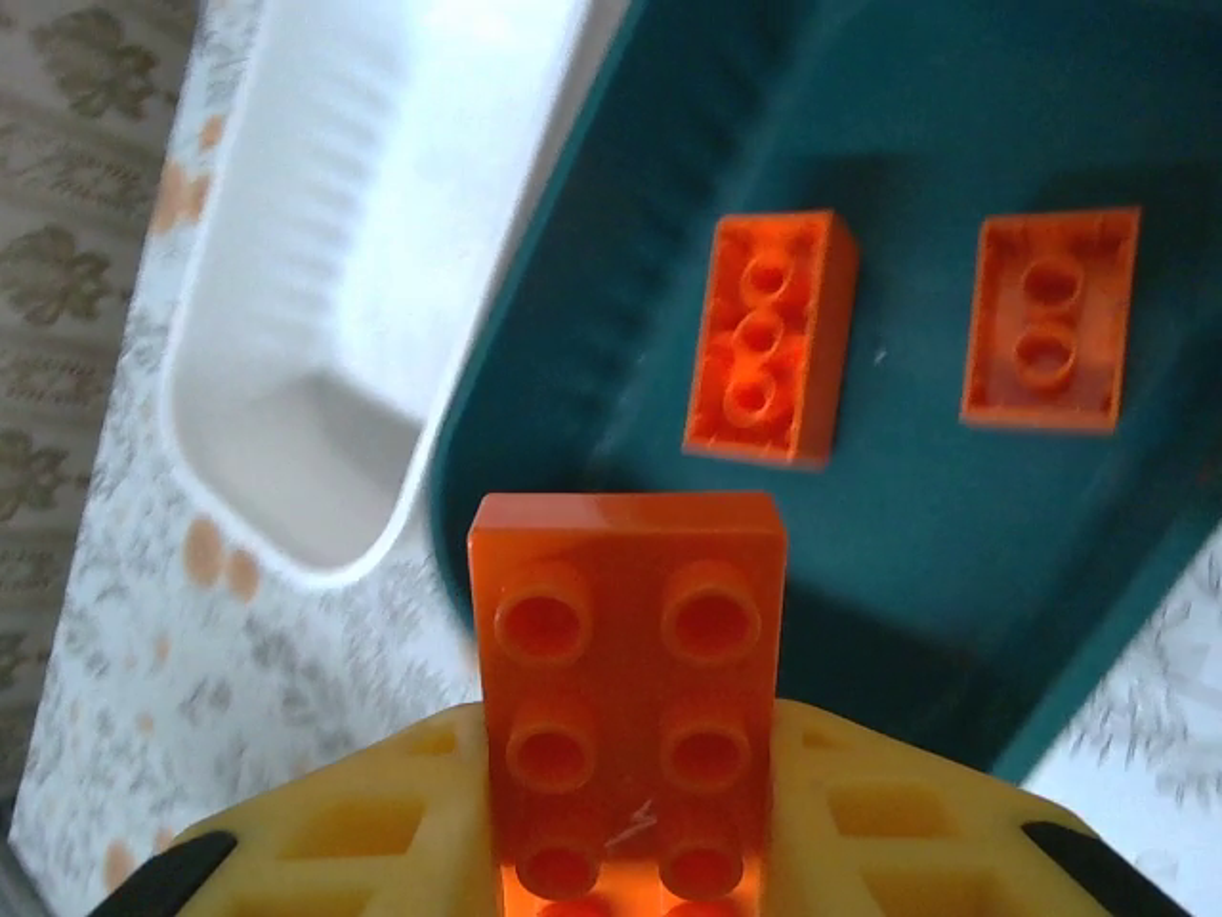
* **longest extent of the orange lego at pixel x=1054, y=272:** 50 mm
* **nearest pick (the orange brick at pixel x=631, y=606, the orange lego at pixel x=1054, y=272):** the orange brick
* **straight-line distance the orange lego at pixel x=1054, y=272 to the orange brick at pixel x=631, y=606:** 153 mm
